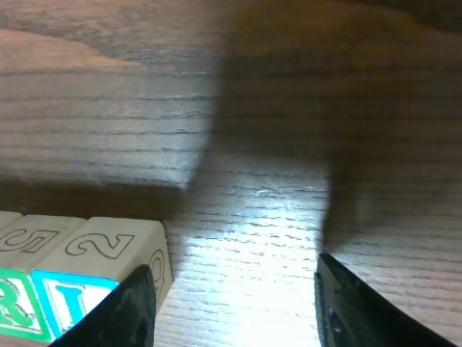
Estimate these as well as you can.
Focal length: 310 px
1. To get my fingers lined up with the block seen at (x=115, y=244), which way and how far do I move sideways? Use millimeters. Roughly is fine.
Should be 35 millimetres left.
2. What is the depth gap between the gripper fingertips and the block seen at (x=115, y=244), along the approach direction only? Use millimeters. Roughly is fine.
9 millimetres forward.
